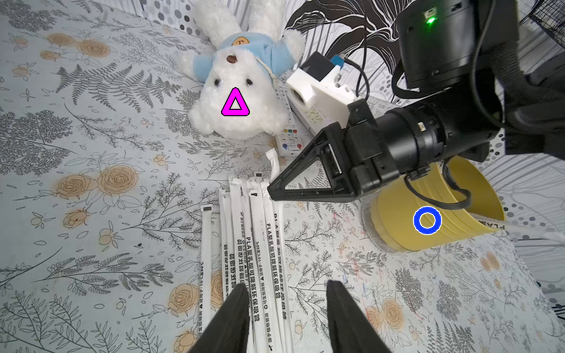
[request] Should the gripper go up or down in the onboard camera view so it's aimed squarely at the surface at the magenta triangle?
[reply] up
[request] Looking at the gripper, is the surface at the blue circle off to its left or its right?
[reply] right
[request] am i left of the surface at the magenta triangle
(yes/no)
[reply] No.
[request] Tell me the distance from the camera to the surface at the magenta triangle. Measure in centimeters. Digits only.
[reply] 28.0
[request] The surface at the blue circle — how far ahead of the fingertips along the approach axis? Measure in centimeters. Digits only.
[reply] 15.3
